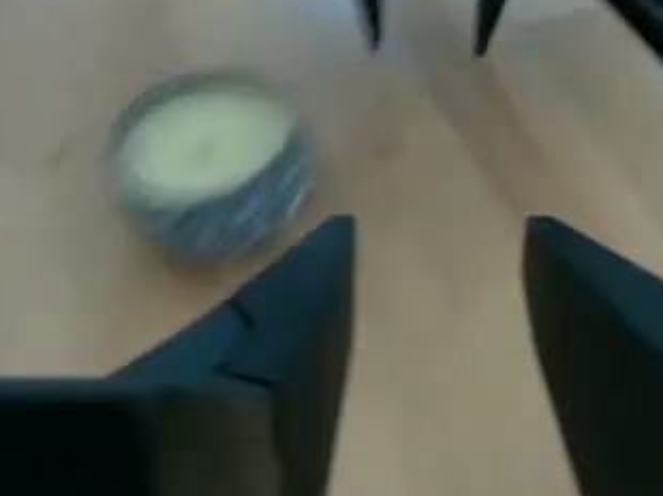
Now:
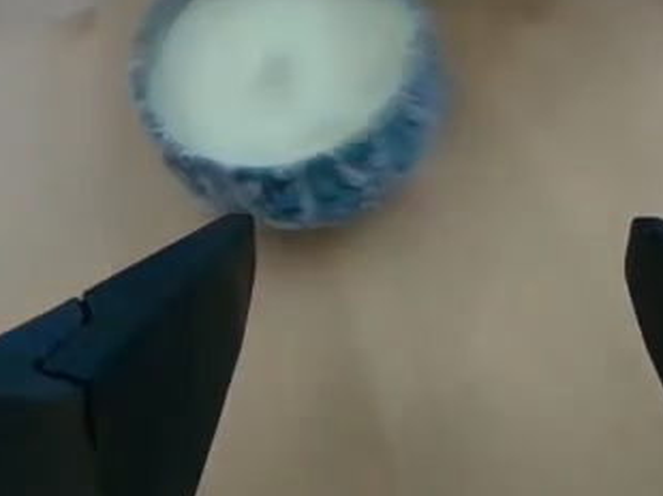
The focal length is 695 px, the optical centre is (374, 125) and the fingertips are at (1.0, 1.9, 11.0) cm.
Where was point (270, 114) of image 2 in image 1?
[203, 172]
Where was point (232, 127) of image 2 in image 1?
[179, 179]
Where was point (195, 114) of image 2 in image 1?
[157, 172]
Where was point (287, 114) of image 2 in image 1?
[213, 171]
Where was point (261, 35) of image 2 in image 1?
[196, 130]
